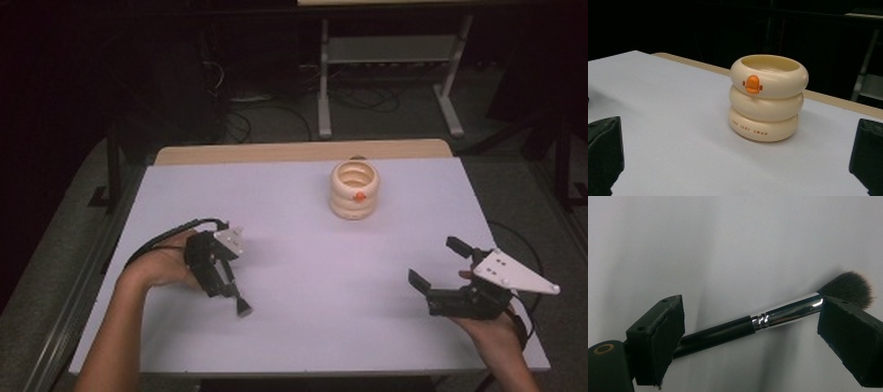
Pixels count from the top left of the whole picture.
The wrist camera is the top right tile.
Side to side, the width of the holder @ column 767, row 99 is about 94 mm.
